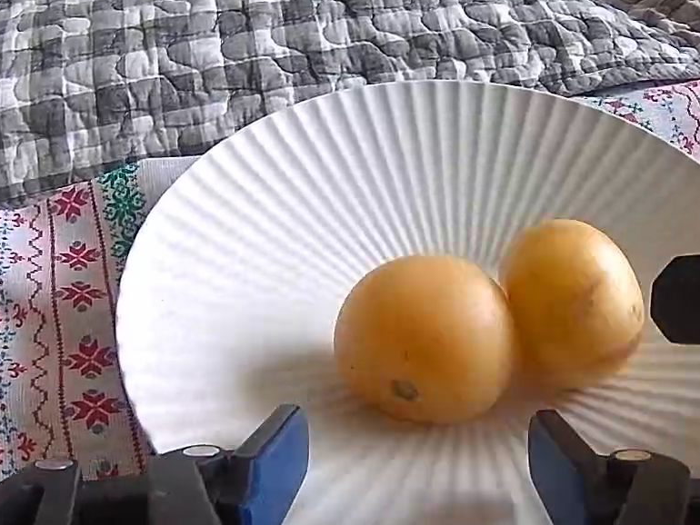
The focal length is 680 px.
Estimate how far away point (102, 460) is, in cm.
17.6
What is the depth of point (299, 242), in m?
0.233
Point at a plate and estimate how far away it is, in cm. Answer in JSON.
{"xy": [244, 266], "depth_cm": 21.7}
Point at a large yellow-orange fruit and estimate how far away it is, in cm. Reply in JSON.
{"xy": [425, 344], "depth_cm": 16.6}
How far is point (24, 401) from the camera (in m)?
0.188
